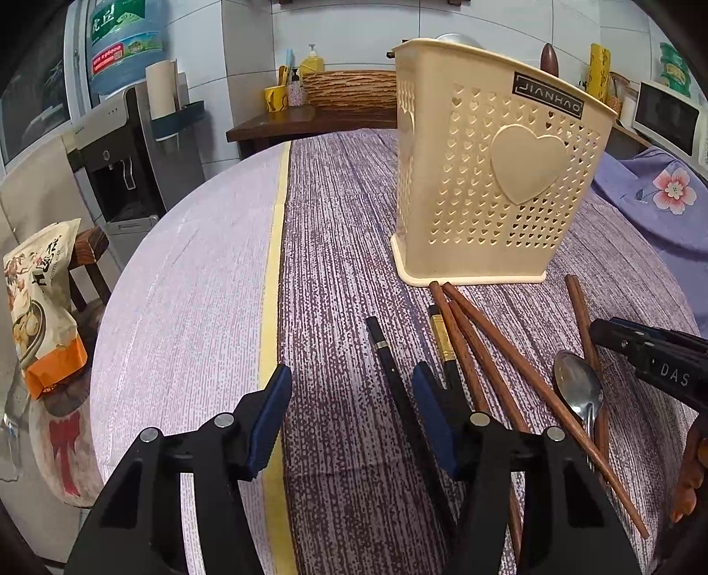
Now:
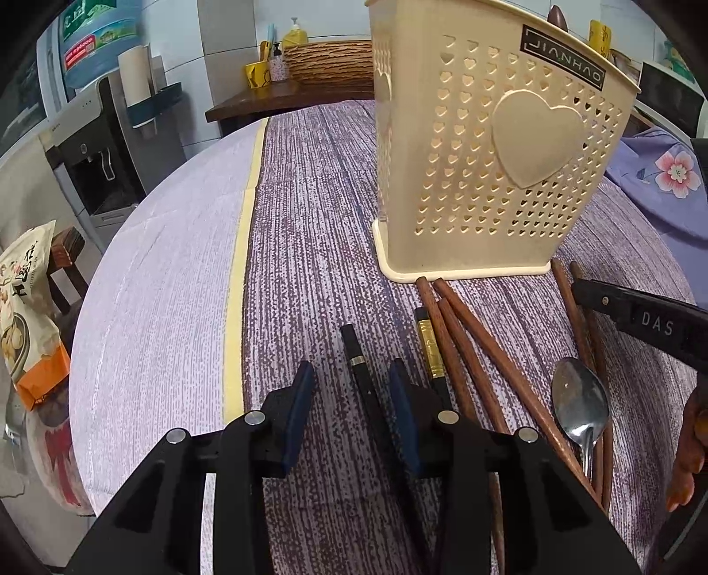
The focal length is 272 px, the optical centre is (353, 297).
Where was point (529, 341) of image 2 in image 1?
[528, 336]
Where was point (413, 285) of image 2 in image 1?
[426, 288]
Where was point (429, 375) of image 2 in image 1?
[442, 360]
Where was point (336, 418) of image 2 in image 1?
[361, 394]
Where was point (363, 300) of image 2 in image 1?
[384, 299]
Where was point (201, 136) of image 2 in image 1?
[220, 155]
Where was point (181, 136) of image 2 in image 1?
[200, 154]
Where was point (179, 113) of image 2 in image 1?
[200, 130]
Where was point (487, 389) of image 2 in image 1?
[494, 372]
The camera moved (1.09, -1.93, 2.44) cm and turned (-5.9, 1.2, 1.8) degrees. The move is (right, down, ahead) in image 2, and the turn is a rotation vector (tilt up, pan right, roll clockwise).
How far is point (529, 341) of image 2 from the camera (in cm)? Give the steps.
Same point in image 1: (528, 336)
Lens distortion: too large to triangulate
Estimated depth ≈ 13.3 cm
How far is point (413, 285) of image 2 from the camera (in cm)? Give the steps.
Same point in image 1: (426, 288)
Lens distortion: small
Without the rotation = (426, 288) rotated by (5.9, -1.2, -1.8) degrees = (420, 258)
Parallax in y = 258 - 285 = -27 px
Pixels from centre = 258 - 297 = -39 px
Depth = (focal length · move down - pixels from centre · move ahead) / parallax = (272 · (-1.93) - (-39) · 2.44) / (-27) = (-524.96 - (-95.16)) / (-27) = -429.8 / (-27) = 15.9 cm
